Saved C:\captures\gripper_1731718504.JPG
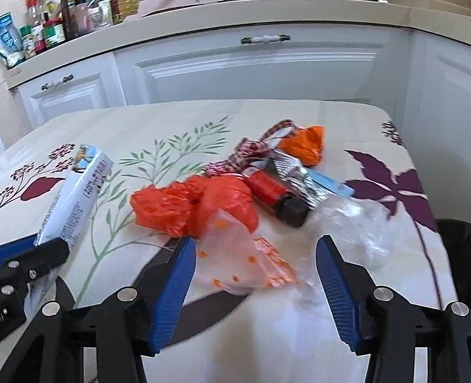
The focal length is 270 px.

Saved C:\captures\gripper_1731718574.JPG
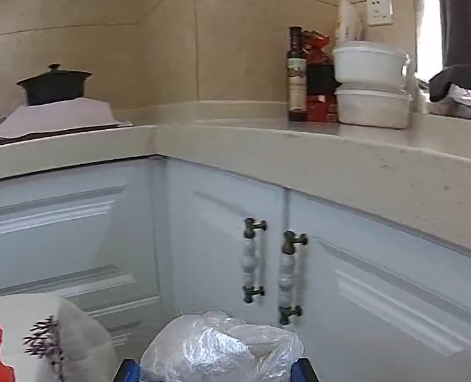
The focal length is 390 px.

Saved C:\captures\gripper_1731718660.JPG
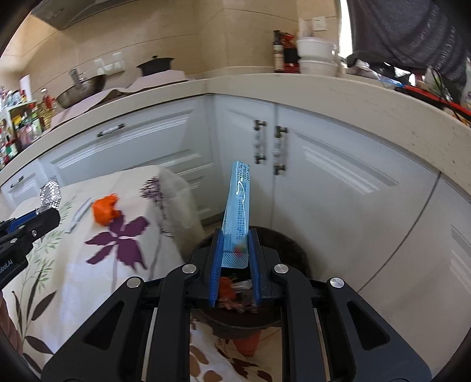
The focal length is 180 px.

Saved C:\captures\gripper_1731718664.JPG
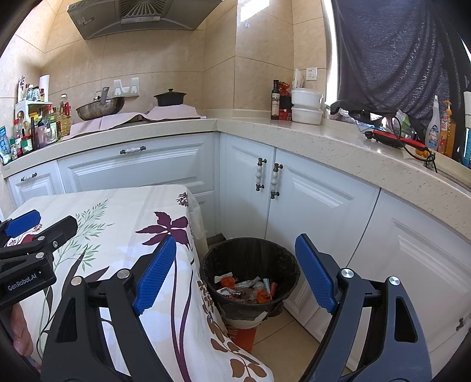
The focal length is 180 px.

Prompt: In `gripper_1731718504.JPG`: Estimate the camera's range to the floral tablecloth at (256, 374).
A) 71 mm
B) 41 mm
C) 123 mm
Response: C) 123 mm

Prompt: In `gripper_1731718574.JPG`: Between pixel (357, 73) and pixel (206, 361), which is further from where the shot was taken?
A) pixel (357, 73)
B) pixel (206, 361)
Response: A) pixel (357, 73)

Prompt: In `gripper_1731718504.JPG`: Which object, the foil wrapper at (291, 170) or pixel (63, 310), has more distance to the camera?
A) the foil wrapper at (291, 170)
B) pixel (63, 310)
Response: A) the foil wrapper at (291, 170)

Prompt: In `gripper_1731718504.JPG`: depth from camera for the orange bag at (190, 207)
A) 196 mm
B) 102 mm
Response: A) 196 mm

